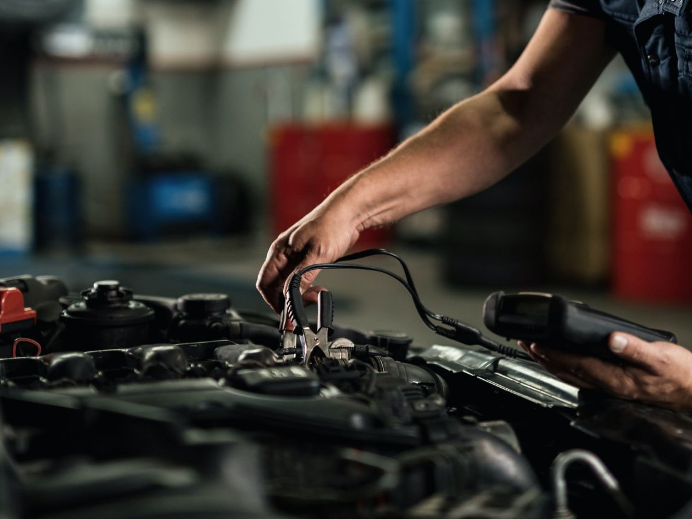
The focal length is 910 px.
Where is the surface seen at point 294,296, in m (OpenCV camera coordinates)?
(-0.07, 0.05, 1.19)

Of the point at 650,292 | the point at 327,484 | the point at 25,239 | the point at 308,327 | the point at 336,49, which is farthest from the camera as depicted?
the point at 336,49

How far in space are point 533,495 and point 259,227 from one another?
349 inches

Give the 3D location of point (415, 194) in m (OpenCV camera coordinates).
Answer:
(0.12, -0.11, 1.54)

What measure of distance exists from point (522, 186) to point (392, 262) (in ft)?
4.90

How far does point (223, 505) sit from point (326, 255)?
731 millimetres

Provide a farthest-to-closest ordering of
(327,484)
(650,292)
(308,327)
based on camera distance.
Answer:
1. (650,292)
2. (308,327)
3. (327,484)

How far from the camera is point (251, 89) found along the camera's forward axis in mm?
9772

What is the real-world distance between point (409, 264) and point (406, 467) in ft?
20.1

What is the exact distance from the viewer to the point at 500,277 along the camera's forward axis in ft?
18.4

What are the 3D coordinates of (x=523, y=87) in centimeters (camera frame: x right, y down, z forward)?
(32, -31, 164)

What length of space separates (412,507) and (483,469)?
0.09 m

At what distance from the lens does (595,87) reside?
244 inches

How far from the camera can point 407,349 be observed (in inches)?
53.1

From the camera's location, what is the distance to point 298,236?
1358mm

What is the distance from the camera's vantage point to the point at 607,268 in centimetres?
567

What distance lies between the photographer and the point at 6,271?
21.3 ft

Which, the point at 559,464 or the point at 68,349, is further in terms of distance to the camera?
the point at 68,349

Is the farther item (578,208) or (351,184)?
(578,208)

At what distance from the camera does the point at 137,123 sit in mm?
7974

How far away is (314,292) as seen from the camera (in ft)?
4.23

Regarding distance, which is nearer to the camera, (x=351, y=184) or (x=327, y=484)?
(x=327, y=484)

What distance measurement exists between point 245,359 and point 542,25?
0.95 meters
